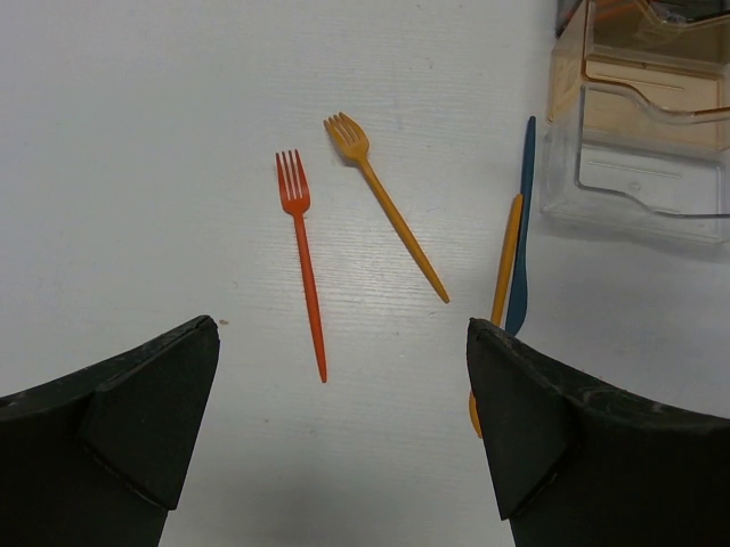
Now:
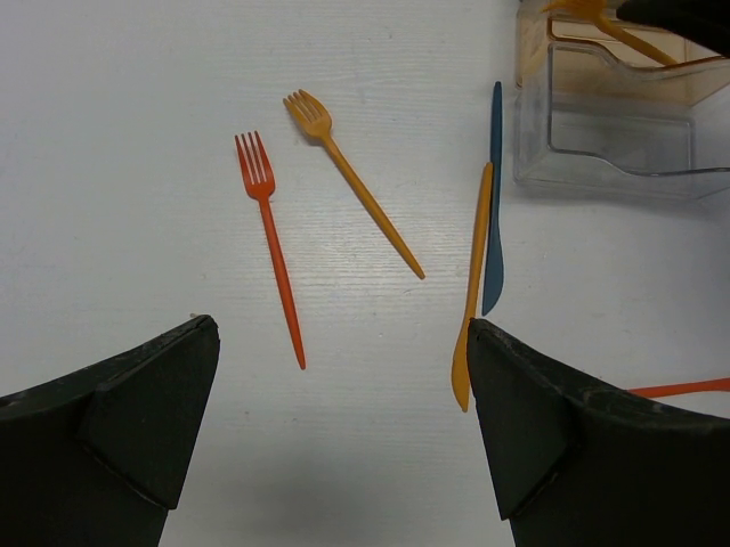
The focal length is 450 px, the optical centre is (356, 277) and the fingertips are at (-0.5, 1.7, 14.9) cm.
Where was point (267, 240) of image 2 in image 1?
[298, 255]
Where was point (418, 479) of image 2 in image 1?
[429, 500]
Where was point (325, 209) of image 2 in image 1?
[357, 228]
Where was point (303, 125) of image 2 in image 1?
[342, 147]
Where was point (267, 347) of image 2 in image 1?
[291, 358]
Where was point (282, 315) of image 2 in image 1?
[307, 328]
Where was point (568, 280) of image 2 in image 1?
[591, 315]
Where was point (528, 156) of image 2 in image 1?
[555, 190]
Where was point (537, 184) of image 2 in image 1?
[564, 218]
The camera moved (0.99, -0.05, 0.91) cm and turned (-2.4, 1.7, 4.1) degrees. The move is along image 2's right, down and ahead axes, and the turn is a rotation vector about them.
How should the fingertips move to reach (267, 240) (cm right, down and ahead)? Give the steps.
In image 1: (298, 255)
Lens distortion: small
Corrected for the turn = (298, 255) rotated by (2.4, -1.7, -4.1) degrees = (282, 241)
Disparity in x = 282 - 267 = 15 px
Pixels from centre = 282 - 356 = -74 px
Depth = (focal length * move right - pixels from centre * move ahead) / disparity = (450 * 0.99 - (-74) * 0.91) / 15 = (445.5 - (-67.34)) / 15 = 512.84 / 15 = 34.2 cm
Right of the camera = (x - centre x) * depth / focal length = (267 - 356) * 34.2 / 450 = -6.8 cm
Down from the camera = (y - centre y) * depth / focal length = (240 - 277) * 34.2 / 450 = -2.8 cm
From the fingertips = (right, down, depth) - fingertips = (-6.8, -2.8, 34.2) - (-0.5, 1.7, 14.9) = (-6.3, -4.5, 19.3) cm
Between the fingers? no
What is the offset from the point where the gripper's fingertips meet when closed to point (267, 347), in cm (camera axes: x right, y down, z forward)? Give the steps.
In image 1: (291, 358)
Lens distortion: small
Corrected for the turn = (291, 358) rotated by (2.4, -1.7, -4.1) degrees = (283, 344)
Disparity in x = 283 - 267 = 16 px
Pixels from centre = 283 - 356 = -73 px
Depth = (focal length * move right - pixels from centre * move ahead) / disparity = (450 * 0.99 - (-73) * 0.91) / 16 = (445.5 - (-66.43)) / 16 = 511.93 / 16 = 32.0 cm
Right of the camera = (x - centre x) * depth / focal length = (267 - 356) * 32.0 / 450 = -6.3 cm
Down from the camera = (y - centre y) * depth / focal length = (347 - 277) * 32.0 / 450 = 5.0 cm
From the fingertips = (right, down, depth) - fingertips = (-6.3, 5.0, 32.0) - (-0.5, 1.7, 14.9) = (-5.8, 3.3, 17.1) cm
Between the fingers? no
